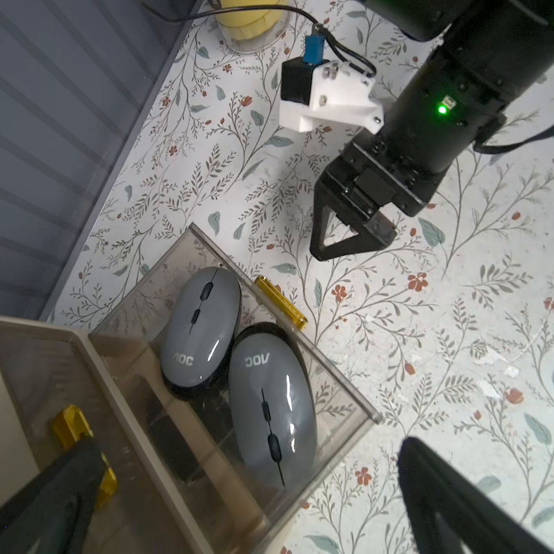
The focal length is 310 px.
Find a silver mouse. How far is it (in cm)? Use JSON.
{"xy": [270, 395], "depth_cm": 21.6}
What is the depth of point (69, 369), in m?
0.21
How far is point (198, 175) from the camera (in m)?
0.44
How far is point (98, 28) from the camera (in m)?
0.45
